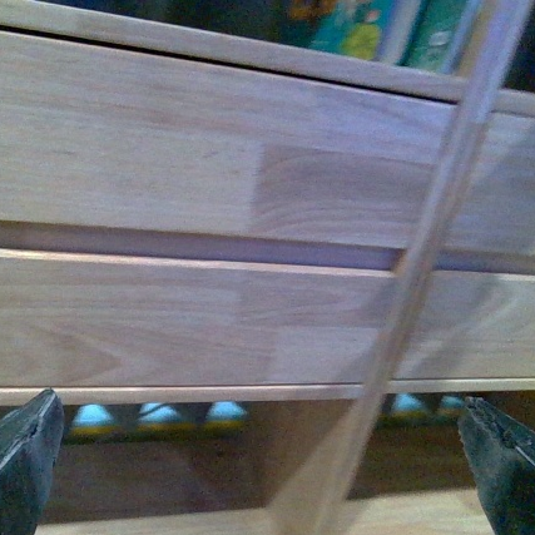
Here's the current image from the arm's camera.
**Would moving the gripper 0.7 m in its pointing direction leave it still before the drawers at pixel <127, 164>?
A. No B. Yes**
A.

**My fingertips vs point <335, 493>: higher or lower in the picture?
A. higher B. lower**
A.

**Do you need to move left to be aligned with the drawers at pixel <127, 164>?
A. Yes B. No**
A.

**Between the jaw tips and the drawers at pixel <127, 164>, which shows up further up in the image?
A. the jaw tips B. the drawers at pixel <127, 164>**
B.

